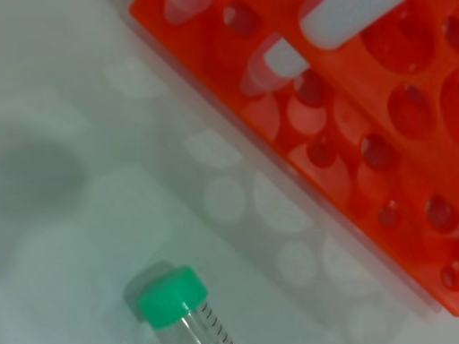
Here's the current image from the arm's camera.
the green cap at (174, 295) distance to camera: 0.163 metres
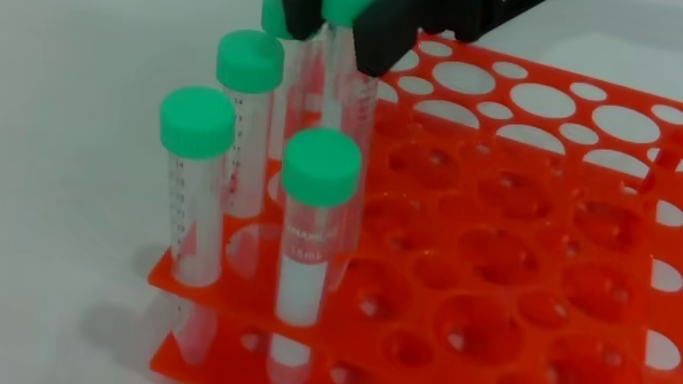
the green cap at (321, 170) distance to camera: 0.210 metres
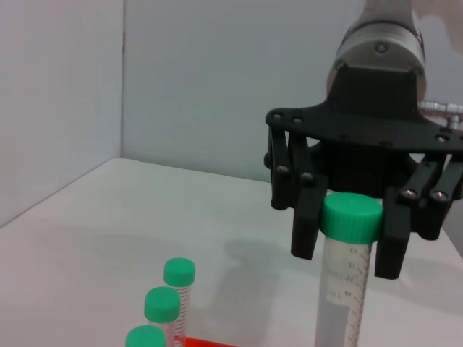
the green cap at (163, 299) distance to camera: 0.260 metres
